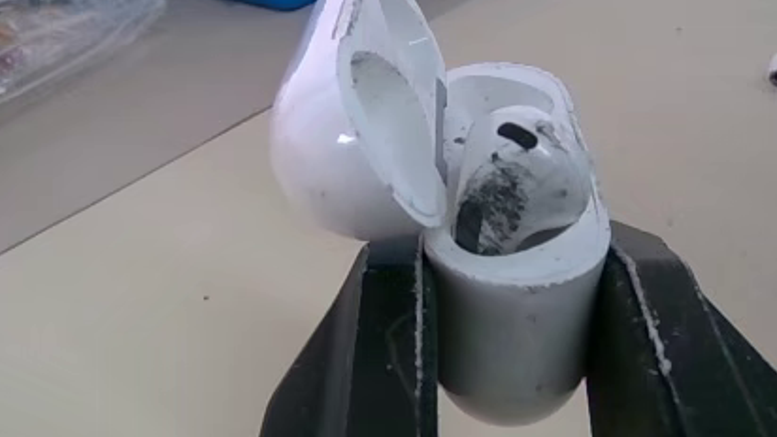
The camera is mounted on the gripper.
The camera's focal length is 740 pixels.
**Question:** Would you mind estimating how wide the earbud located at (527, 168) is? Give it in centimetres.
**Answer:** 1.4

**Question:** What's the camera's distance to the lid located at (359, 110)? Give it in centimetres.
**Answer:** 7.2

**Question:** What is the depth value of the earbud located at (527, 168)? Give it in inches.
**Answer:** 2.9

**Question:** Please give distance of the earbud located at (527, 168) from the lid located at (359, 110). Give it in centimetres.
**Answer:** 1.8

